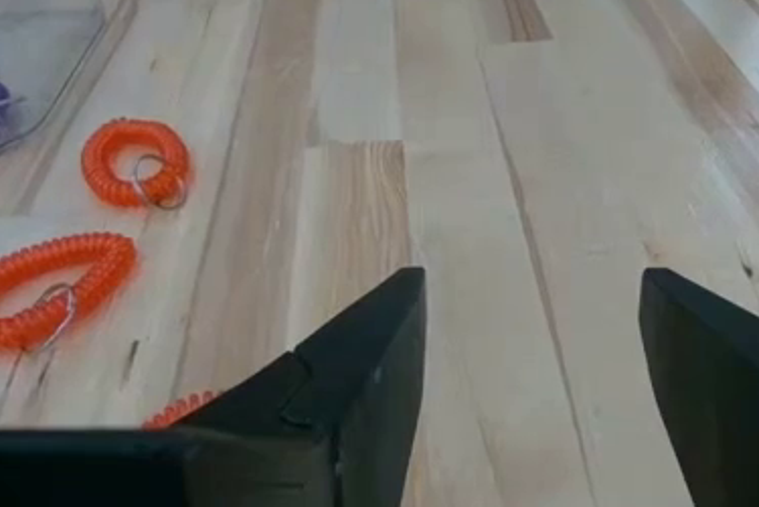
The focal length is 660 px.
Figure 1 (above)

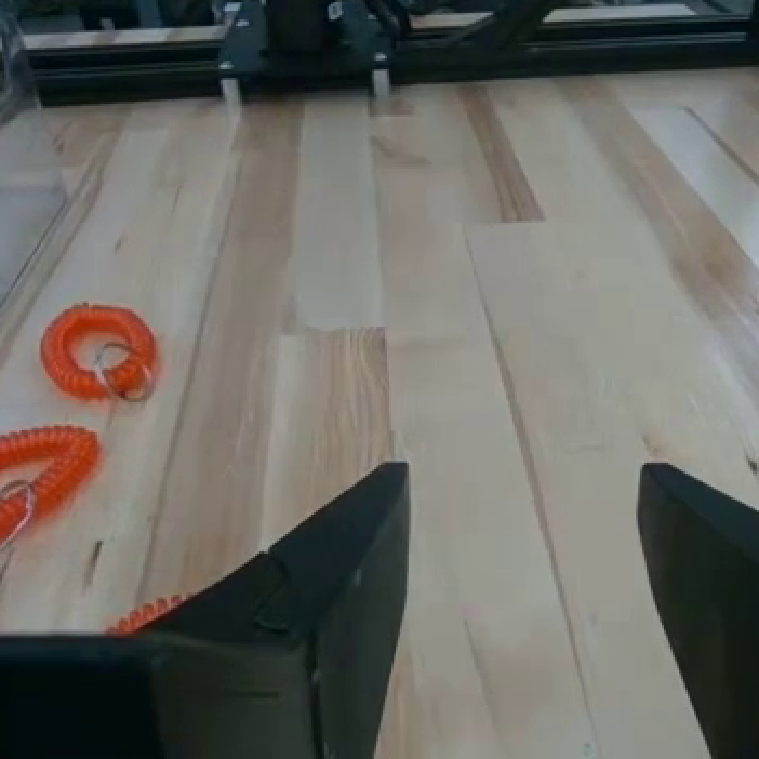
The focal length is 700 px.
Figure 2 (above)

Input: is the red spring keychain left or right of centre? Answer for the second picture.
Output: left
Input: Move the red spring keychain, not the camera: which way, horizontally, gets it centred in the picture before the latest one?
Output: right
